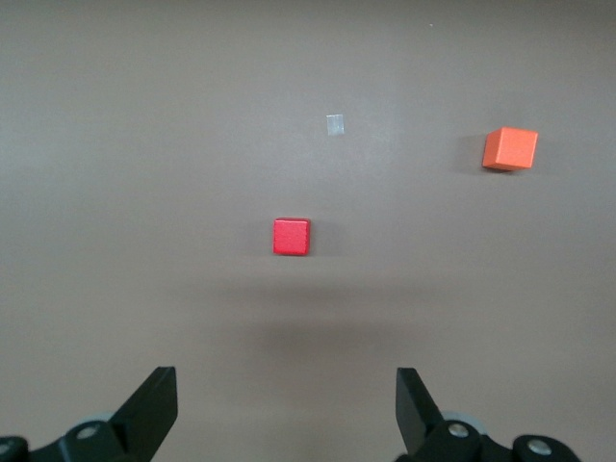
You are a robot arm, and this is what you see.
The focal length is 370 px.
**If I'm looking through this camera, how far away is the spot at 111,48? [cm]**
55.4 cm.

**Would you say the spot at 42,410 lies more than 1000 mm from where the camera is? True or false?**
False.

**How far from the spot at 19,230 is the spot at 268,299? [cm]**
41.3 cm.

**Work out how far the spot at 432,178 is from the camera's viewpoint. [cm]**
55.6 cm.

